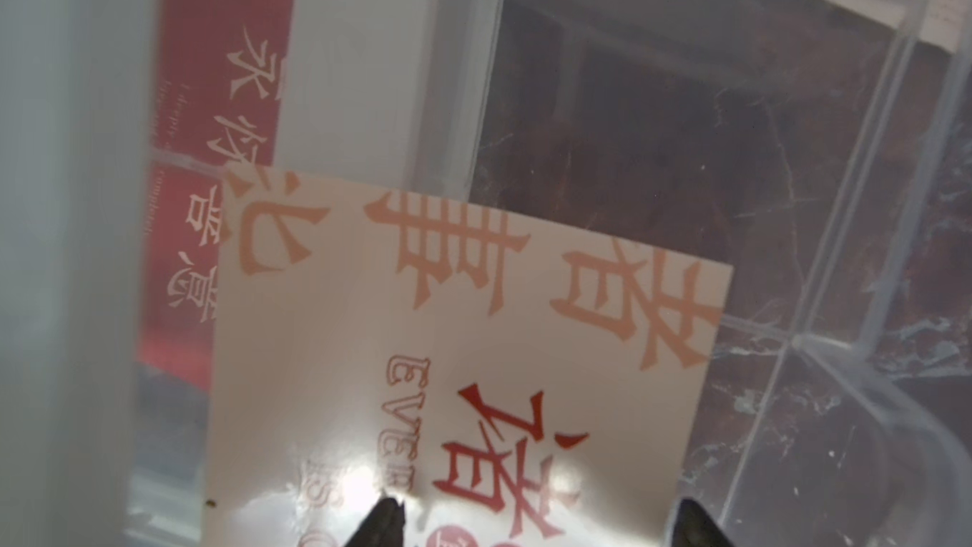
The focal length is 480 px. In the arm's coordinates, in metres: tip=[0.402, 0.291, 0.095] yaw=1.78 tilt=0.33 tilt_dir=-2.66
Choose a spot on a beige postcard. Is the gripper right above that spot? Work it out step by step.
Beige postcard: at (457, 332)
Spot straight below the gripper: (539, 503)
Offset right in the picture ≈ -0.016 m
Offset up in the picture ≈ 0.033 m
Picture right, in the arm's axes = (cos(yaw), sin(yaw)) = (cos(1.78), sin(1.78)) = (-0.208, 0.978)
Picture up, in the arm's axes = (-sin(yaw), cos(yaw)) = (-0.978, -0.208)
Move = offset right × picture right + offset up × picture up = -0.016 × (-0.208, 0.978) + 0.033 × (-0.978, -0.208) = (-0.029, -0.023) m
New position = tip + move = (0.402, 0.291) + (-0.029, -0.023) = (0.373, 0.268) m
Length of the move = √((-0.029)² + (-0.023)²) = 0.037 m
Lined up (within 0.02 m)? 0.037 ≥ 0.02, so no
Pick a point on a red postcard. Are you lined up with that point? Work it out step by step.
Red postcard: at (219, 124)
Spot straight below the gripper: (539, 503)
Offset right in the picture ≈ -0.121 m
Offset up in the picture ≈ 0.077 m
Picture right, in the arm's axes = (cos(yaw), sin(yaw)) = (cos(1.78), sin(1.78)) = (-0.208, 0.978)
Picture up, in the arm's axes = (-sin(yaw), cos(yaw)) = (-0.978, -0.208)
Move = offset right × picture right + offset up × picture up = -0.121 × (-0.208, 0.978) + 0.077 × (-0.978, -0.208) = (-0.050, -0.134) m
New position = tip + move = (0.402, 0.291) + (-0.050, -0.134) = (0.352, 0.157) m
Length of the move = √((-0.050)² + (-0.134)²) = 0.143 m
Lined up (within 0.02 m)? 0.143 ≥ 0.02, so no
